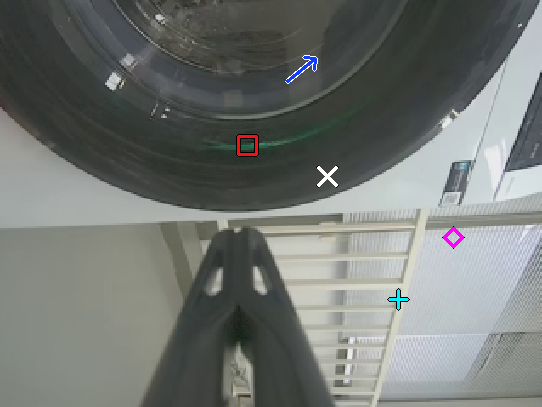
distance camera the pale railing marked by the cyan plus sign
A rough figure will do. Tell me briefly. 182 cm, roughly.
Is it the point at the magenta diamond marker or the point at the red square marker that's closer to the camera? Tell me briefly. That's the point at the red square marker.
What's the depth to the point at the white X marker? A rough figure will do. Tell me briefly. It's 40 cm away.
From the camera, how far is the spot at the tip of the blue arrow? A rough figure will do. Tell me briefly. Estimated at 37 cm.
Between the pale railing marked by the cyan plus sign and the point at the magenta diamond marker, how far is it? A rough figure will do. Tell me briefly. Roughly 35 cm in a straight line.
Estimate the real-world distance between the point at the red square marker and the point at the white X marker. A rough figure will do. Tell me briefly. It's about 8 cm.
